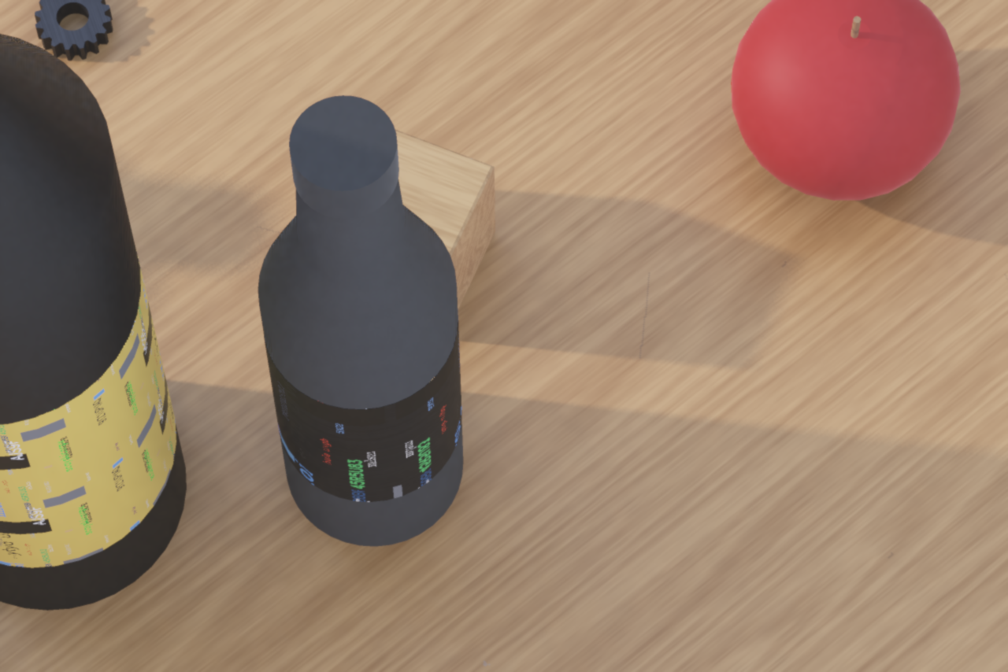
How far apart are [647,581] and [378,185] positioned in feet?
0.80

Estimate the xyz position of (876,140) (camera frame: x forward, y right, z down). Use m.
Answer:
(1.151, 0.124, -0.065)

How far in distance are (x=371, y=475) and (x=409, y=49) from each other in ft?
0.66

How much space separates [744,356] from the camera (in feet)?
3.87

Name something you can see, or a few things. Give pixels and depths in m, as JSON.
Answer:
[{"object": "gear", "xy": [75, 38], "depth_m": 1.224}]

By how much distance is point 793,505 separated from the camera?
115.8 cm

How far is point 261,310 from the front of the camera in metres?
1.04

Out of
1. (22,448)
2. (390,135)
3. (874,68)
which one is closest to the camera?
(390,135)

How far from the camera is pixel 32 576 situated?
3.655ft

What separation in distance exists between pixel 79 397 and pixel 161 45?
0.26m

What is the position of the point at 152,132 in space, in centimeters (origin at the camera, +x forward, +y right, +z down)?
(121.8, -12.4, -7.2)

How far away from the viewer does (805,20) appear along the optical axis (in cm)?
115.6

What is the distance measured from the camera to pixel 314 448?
3.564ft

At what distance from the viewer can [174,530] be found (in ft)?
3.78

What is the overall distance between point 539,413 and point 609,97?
125 millimetres

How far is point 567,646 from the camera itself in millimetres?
1137

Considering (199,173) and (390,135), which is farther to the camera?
(199,173)

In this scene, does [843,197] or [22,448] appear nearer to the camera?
[22,448]
